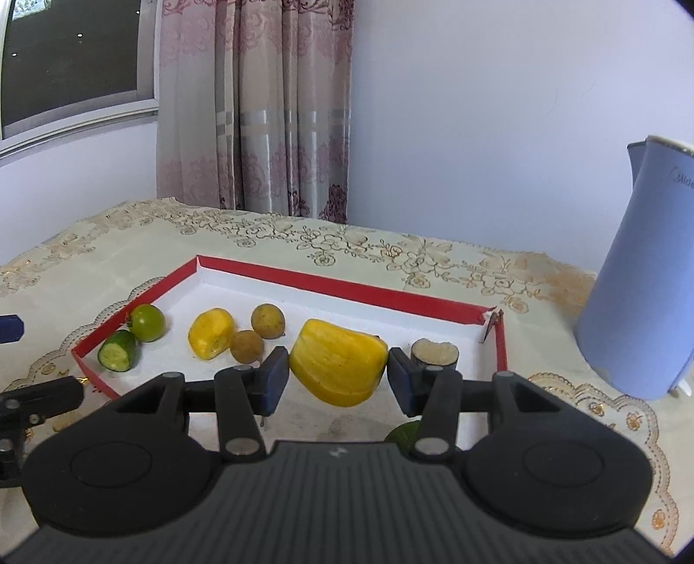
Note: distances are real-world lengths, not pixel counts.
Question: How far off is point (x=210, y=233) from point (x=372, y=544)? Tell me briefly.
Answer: 19.7 inches

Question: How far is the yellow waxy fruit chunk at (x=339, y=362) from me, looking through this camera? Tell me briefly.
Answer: 5.1 inches from the camera.

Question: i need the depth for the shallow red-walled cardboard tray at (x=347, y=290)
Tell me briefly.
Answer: Roughly 11.7 inches from the viewpoint.

